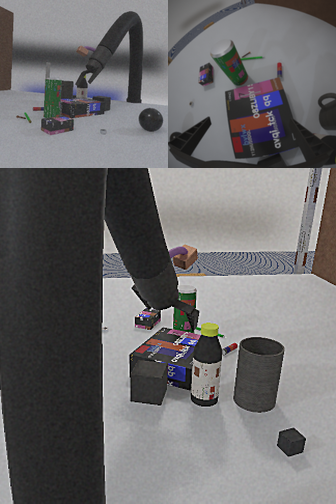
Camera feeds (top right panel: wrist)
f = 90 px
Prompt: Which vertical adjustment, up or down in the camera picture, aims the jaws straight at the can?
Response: up

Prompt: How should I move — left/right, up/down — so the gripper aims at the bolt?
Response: 2.5 cm to the left; 11.6 cm up

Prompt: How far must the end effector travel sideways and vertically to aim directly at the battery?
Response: 7.7 cm to the right; 6.1 cm up

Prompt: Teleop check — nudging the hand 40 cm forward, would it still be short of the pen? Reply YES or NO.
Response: NO

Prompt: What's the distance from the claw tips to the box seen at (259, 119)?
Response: around 6.6 cm

